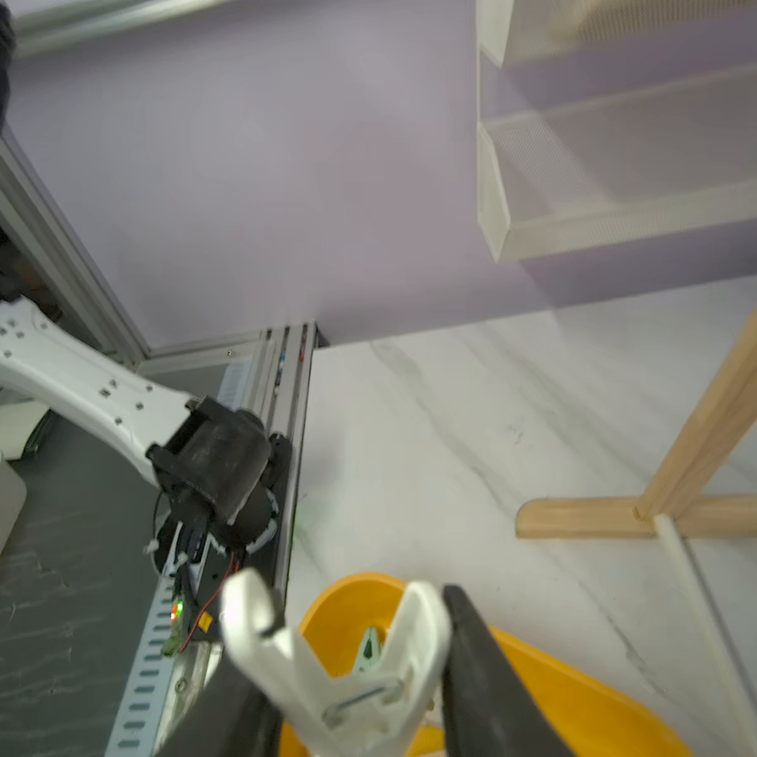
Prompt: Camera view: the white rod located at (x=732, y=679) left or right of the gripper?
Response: Right

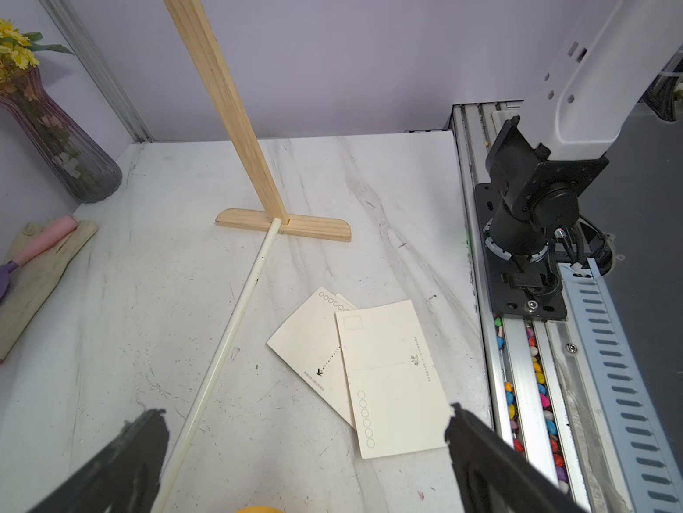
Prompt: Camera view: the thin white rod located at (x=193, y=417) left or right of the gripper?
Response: Left

